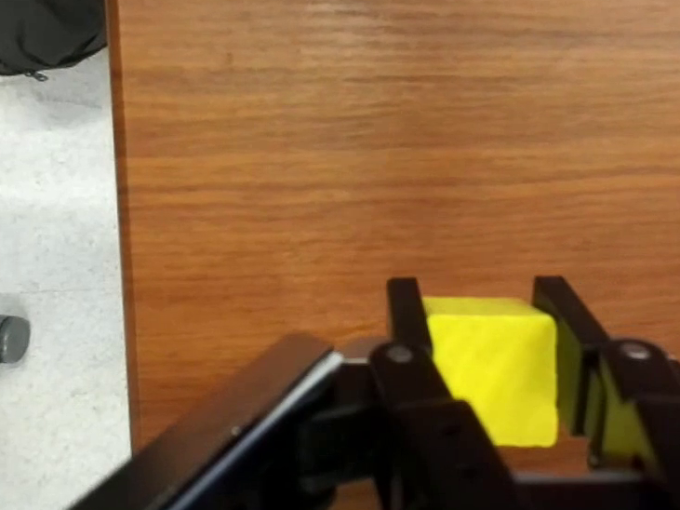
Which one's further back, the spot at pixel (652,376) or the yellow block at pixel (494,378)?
the yellow block at pixel (494,378)

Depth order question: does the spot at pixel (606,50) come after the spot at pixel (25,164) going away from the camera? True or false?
false

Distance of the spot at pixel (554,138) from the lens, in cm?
approx. 21.5 cm

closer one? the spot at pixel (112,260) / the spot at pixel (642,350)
the spot at pixel (642,350)

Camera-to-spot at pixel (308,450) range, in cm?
approx. 11.7 cm

